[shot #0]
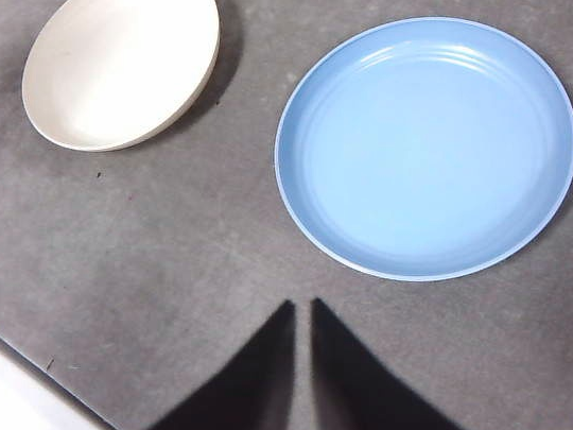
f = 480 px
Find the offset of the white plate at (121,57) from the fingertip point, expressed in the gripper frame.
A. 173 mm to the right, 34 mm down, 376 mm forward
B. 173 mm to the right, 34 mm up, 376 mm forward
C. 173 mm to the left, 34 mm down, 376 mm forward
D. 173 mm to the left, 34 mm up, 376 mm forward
D.

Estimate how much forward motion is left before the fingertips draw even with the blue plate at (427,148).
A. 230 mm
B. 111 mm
A.

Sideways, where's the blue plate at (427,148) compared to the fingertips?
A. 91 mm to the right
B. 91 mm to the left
A.

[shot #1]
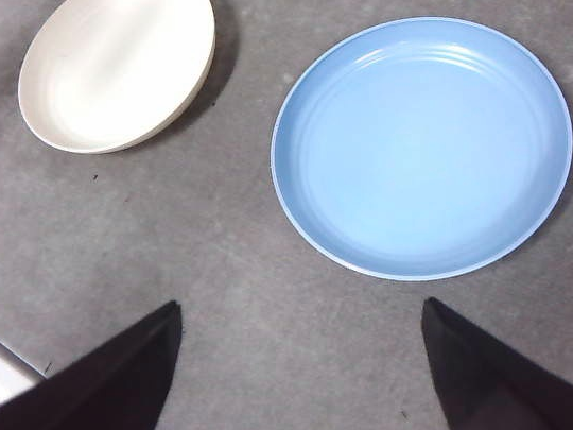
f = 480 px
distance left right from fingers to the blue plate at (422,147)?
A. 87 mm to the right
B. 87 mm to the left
A.

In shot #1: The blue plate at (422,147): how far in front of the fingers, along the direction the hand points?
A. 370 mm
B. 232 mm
B.

